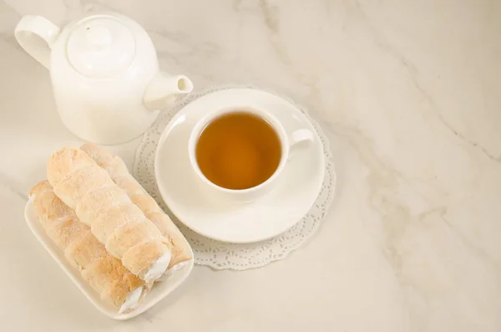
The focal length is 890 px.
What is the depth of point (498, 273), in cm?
79.1
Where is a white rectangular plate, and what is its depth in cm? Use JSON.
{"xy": [88, 289], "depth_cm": 73.8}
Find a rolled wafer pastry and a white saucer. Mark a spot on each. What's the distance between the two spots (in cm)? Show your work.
Rolled wafer pastry: pixel (108, 212), depth ≈ 71.7 cm
White saucer: pixel (222, 212), depth ≈ 77.2 cm
Offset across the image ≈ 9.0 cm
Depth offset = 77.2 − 71.7 = 5.5 cm
Distance = √(offset across the image² + depth offset²) = √(9.0² + 5.5²) = 10.5 cm
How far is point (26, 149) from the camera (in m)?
0.819
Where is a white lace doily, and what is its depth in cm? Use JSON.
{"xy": [224, 249], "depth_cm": 78.5}
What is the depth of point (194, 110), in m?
0.813
